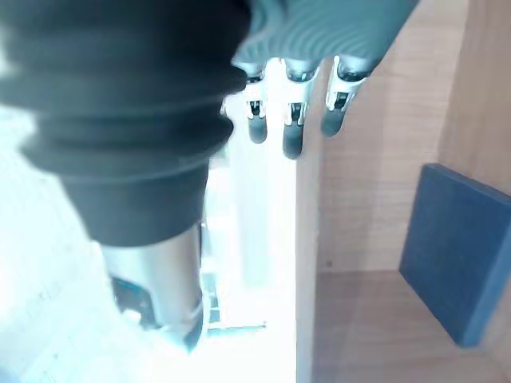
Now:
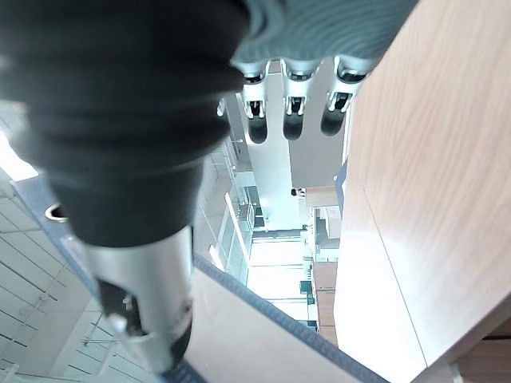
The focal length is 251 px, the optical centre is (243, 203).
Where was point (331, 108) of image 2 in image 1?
on the gripper
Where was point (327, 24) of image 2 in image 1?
on the gripper
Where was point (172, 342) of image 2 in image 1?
on the gripper
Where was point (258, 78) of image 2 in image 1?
on the gripper
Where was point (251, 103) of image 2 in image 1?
on the gripper
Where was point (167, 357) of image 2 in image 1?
on the gripper
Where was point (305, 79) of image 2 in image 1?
on the gripper
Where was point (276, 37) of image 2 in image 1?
on the gripper
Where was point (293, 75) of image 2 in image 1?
on the gripper
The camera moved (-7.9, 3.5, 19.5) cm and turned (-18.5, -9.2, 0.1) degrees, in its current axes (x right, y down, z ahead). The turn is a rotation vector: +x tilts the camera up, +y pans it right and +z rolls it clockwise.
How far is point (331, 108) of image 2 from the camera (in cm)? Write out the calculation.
Same point in image 1: it moves with the camera, so can't triangulate
Estimated depth ≈ 16.4 cm
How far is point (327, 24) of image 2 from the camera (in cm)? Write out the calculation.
Same point in image 1: it moves with the camera, so can't triangulate
Estimated depth ≈ 7.2 cm
